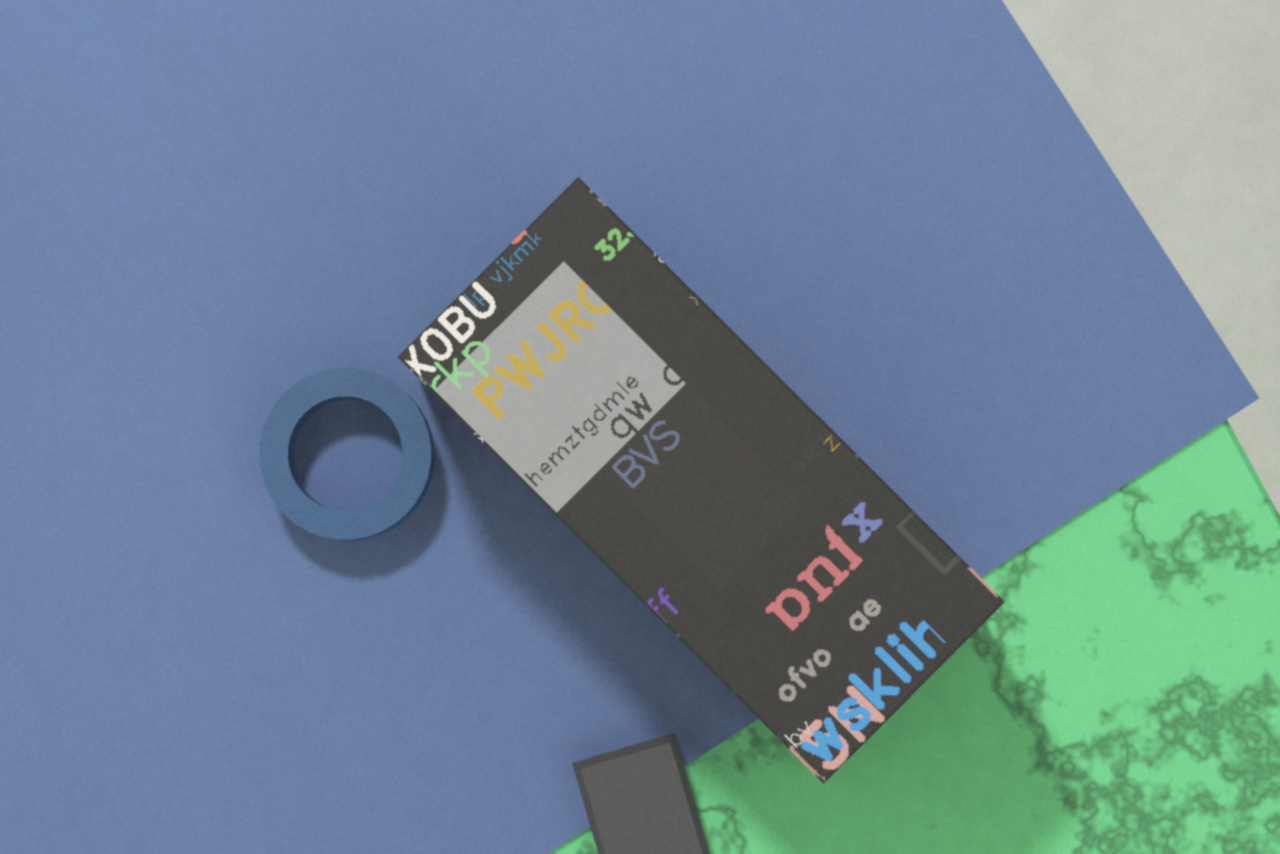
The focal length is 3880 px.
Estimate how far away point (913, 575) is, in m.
1.003
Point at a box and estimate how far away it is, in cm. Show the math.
Pixel: (701, 480)
Edge pixels: (488, 266), (913, 692)
Apparent span = √((913 - 488)² + (692 - 266)²) = 602 px
Actual span ≈ 15.6 cm
Distance from the camera = focal length × actual span / apparent span = 3880 × 15.6 / 602 = 100.5 cm
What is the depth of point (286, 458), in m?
1.079
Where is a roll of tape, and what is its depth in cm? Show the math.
Pixel: (290, 426)
Edge pixels: (284, 393), (408, 516)
Apparent span = √((408 - 284)² + (516 - 393)²) = 175 px
Actual span ≈ 4.9 cm
Distance from the camera = focal length × actual span / apparent span = 3880 × 4.9 / 175 = 108.6 cm
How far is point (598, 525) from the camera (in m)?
1.004
